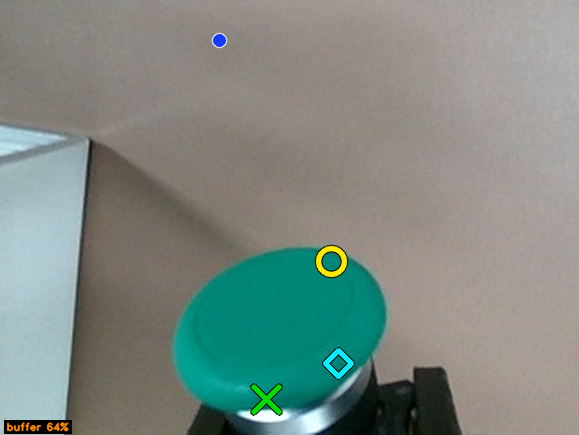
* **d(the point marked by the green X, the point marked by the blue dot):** 11.9 inches.
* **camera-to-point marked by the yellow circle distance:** 5.5 inches.
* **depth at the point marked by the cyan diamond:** 4.7 inches.
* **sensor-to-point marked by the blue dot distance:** 15.4 inches.
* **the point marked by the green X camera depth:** 4.7 inches.
